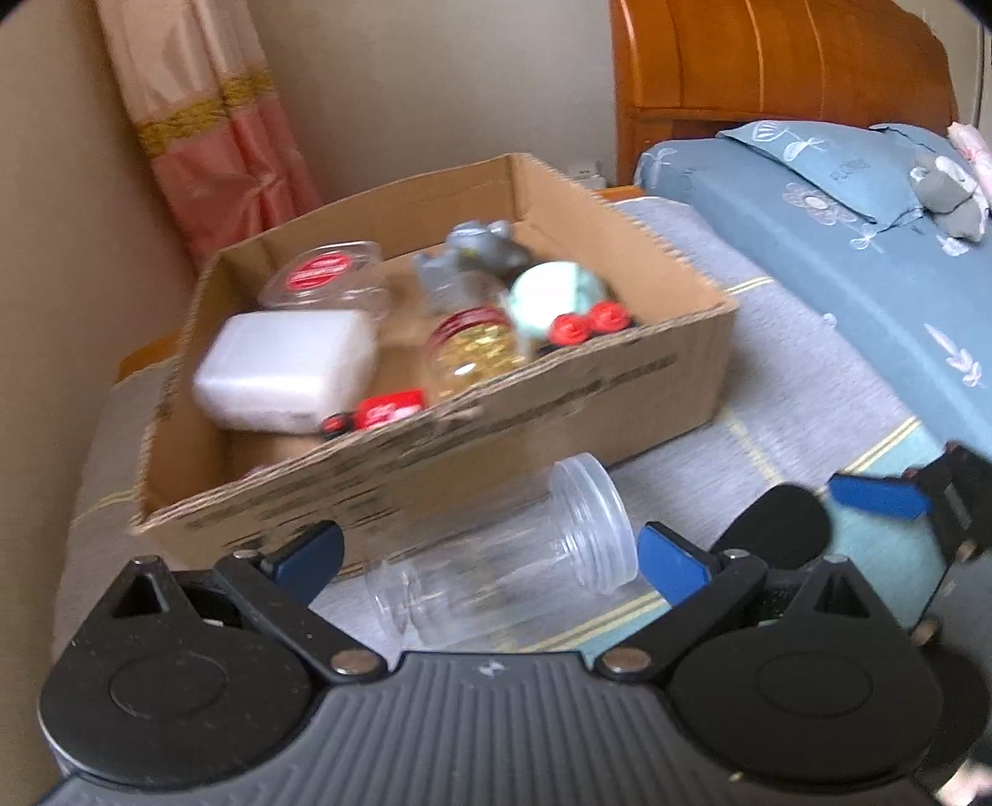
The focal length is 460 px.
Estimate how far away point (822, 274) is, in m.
0.49
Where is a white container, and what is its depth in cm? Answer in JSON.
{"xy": [277, 371], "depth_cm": 20.1}
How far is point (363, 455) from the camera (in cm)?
14.3
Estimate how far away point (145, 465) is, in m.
0.14
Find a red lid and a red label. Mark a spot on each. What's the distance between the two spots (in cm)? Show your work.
Red lid: at (570, 328), depth ~ 20.9 cm
Red label: at (322, 270), depth ~ 26.6 cm
Difference in the image plane ~ 15.1 cm
Depth difference = 26.6 - 20.9 = 5.7 cm
Straight-line distance = sqrt(difference in the image plane**2 + depth difference**2) = sqrt(15.1**2 + 5.7**2) = 16.1 cm
